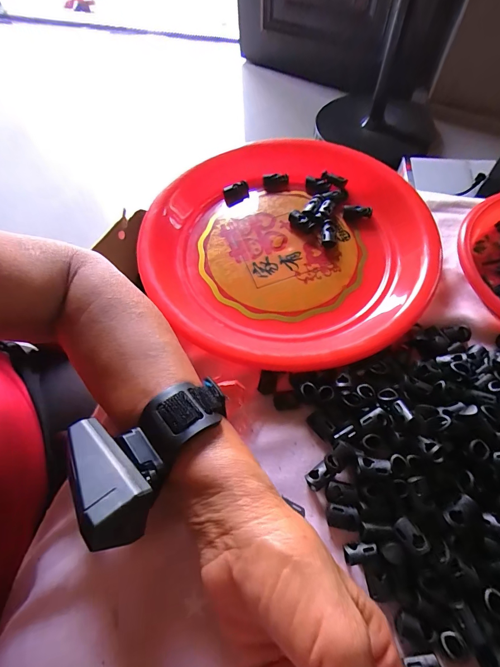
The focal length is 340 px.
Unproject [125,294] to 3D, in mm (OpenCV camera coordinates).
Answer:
(-89, -28, 244)

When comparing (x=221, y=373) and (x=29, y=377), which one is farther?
(x=29, y=377)

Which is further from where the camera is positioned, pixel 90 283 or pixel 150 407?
pixel 90 283

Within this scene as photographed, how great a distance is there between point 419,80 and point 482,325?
126.5 centimetres

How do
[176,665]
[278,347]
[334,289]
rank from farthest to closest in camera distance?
[334,289], [278,347], [176,665]

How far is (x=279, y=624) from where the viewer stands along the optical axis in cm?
14.2

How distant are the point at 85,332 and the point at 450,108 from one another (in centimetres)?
153.1

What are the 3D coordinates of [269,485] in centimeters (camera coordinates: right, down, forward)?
(1.0, 8.1, 18.2)

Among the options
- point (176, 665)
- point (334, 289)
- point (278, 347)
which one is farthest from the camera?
point (334, 289)

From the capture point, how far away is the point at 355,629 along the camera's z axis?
137mm

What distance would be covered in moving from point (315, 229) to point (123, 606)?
1.057 ft

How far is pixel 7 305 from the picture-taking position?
0.211 m

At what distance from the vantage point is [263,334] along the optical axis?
0.287 meters

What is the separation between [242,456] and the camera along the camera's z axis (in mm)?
189

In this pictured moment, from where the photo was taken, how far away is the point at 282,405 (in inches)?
10.07

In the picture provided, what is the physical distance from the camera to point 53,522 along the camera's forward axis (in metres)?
0.228

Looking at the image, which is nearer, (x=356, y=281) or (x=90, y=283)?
(x=90, y=283)

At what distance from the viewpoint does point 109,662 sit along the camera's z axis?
0.633ft

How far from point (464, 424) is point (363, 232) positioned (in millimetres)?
196

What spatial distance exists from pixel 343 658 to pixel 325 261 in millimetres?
267

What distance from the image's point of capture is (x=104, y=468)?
180 mm

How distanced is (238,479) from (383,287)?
8.18 inches

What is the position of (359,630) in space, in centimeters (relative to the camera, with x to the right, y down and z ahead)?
(4.4, 11.9, 13.7)
